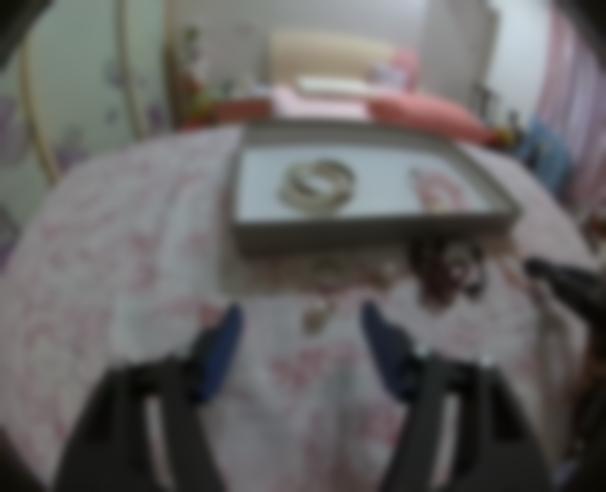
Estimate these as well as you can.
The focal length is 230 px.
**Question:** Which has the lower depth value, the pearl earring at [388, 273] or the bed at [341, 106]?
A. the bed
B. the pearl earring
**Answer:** B.

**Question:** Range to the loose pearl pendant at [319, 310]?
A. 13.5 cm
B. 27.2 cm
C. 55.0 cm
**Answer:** A.

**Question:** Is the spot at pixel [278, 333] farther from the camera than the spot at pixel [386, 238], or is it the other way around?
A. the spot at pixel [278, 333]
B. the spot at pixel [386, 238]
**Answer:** B.

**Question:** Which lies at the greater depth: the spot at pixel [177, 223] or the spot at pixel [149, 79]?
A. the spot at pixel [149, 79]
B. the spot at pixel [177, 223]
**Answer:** A.

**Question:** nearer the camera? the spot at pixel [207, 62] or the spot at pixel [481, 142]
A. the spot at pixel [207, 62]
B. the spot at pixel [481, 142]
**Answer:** B.

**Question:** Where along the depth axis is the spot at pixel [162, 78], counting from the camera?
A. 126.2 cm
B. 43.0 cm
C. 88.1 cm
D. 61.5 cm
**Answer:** A.

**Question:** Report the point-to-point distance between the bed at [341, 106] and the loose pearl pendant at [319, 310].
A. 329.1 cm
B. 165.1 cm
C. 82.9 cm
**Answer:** B.

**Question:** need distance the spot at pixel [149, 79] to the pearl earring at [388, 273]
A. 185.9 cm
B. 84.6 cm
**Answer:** A.

